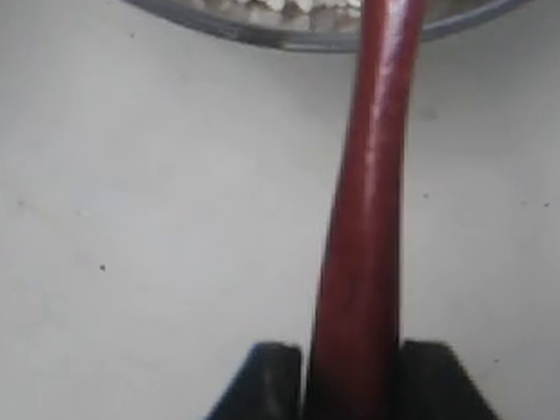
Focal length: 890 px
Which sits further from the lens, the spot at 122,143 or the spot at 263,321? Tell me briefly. It's the spot at 263,321.
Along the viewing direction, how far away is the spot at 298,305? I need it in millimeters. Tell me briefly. I'd estimate 241 mm.
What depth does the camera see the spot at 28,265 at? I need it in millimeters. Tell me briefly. Depth: 217 mm.
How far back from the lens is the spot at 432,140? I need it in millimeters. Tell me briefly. 228 mm or so.
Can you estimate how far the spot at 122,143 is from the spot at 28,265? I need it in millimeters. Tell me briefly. I get 37 mm.
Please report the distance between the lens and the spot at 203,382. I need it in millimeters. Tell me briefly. Maybe 245 mm.
